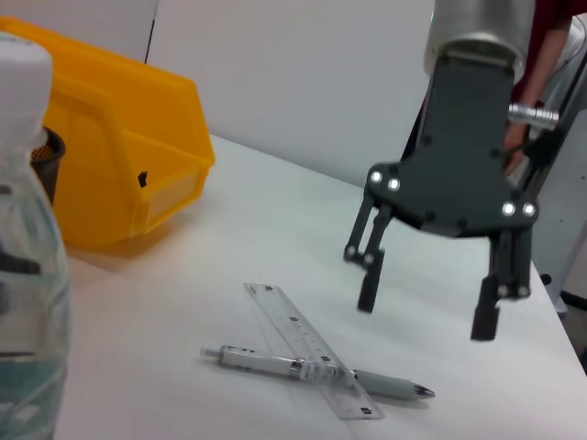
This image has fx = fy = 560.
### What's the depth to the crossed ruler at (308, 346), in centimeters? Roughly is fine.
38

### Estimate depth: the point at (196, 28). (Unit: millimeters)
794

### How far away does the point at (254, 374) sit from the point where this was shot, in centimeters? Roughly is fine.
33

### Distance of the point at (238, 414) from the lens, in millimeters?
298

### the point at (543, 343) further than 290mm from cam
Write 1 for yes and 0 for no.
1

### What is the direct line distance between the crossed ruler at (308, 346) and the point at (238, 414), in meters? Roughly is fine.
0.09

